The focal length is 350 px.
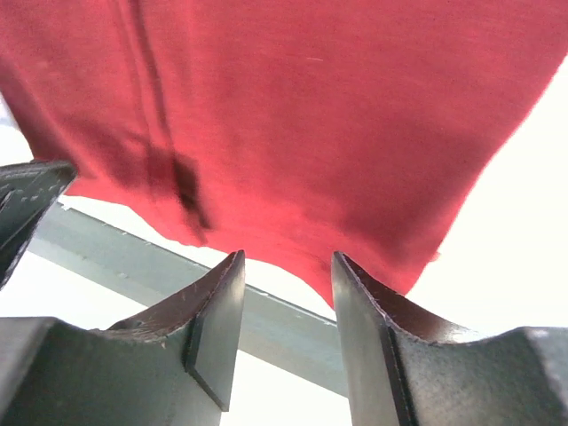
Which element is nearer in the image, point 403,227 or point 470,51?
point 470,51

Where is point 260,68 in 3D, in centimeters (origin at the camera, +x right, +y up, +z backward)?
(-1.0, 5.1, -11.8)

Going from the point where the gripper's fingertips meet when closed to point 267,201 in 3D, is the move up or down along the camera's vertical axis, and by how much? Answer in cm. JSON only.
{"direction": "up", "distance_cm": 2.6}

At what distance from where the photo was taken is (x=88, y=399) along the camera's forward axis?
0.136 ft

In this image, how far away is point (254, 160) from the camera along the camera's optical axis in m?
0.147

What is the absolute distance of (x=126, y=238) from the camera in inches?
9.88

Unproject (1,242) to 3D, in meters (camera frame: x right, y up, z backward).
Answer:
(-0.141, -0.012, -0.168)

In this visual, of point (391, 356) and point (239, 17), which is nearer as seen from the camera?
point (391, 356)

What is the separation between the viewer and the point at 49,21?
137 millimetres

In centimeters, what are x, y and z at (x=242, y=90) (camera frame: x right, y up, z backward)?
(-1.8, 4.6, -12.6)

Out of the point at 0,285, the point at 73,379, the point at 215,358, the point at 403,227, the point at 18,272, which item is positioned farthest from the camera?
the point at 18,272

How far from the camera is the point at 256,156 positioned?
14.5cm

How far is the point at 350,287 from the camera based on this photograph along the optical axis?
0.107m

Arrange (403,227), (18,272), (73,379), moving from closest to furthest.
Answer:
(73,379), (403,227), (18,272)

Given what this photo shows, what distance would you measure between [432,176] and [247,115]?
0.235 ft

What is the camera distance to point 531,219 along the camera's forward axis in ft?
0.430

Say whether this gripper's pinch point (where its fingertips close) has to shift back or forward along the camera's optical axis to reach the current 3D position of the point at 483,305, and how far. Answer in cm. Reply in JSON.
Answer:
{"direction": "forward", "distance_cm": 2.4}

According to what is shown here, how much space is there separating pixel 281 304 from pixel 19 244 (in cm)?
15.3

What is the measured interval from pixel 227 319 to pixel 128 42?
4.29 inches

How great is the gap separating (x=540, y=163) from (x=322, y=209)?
82 mm

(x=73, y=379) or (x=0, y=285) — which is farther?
(x=0, y=285)

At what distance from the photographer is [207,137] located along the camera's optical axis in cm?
14.6

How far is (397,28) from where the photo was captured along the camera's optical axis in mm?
96

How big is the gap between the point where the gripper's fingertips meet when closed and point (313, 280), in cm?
5.7

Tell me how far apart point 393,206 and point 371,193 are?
1.0cm

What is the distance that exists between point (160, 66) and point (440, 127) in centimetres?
10.5

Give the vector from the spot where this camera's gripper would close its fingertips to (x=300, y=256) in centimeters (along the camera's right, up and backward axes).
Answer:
(0.6, -0.2, -3.8)
